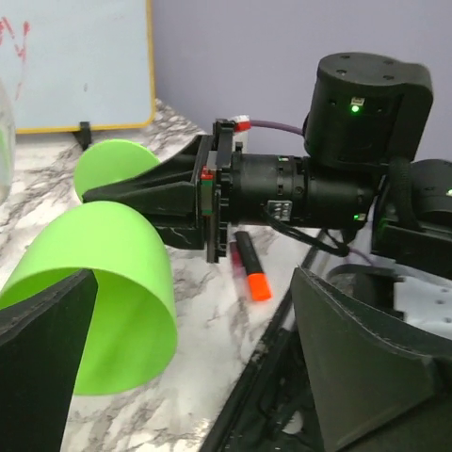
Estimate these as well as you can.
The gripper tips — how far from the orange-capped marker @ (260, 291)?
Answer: 33.4 centimetres.
